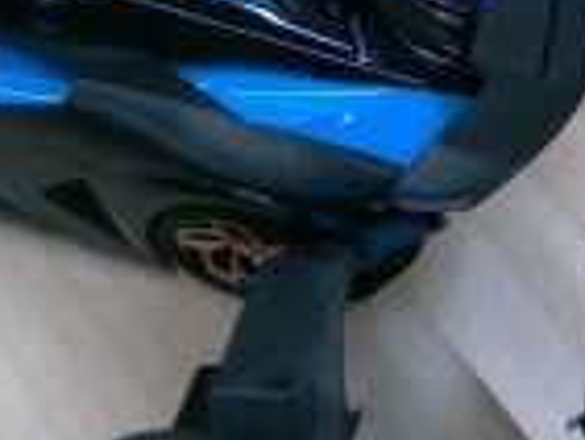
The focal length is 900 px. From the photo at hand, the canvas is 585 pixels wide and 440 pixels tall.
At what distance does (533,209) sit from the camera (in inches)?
5.18

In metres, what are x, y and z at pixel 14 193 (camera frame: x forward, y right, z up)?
(0.114, -0.033, 0.003)

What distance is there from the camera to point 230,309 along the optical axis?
0.117 m

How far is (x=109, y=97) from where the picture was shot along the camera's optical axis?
89 millimetres

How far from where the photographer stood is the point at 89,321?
0.380 ft

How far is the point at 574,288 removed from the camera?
0.126m

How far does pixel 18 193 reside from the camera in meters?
0.114

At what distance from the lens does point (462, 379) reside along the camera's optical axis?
0.387ft

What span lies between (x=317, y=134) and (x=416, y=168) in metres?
0.010

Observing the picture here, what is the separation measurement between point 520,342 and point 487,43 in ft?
0.156

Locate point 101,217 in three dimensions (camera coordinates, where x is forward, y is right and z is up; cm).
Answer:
(10.7, -2.2, 0.0)

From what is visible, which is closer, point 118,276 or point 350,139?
point 350,139

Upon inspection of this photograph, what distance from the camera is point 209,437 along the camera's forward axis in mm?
69

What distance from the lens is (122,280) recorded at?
119mm

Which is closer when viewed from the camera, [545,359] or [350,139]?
[350,139]

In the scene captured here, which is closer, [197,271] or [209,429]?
[209,429]

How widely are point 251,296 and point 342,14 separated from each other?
0.031m

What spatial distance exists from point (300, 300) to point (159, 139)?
0.069 ft

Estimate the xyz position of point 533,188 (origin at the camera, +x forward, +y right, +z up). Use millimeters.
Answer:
(133, 36, 5)

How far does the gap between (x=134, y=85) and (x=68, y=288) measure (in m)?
0.038
